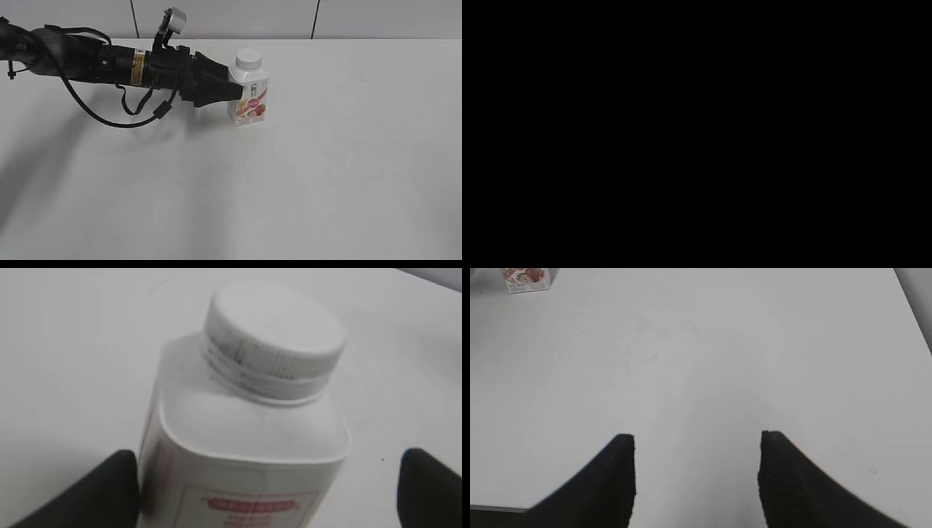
| the bottle at 245,480 lateral displacement | left 6 mm |
| measured depth of the bottle at 245,480 | 94 mm |
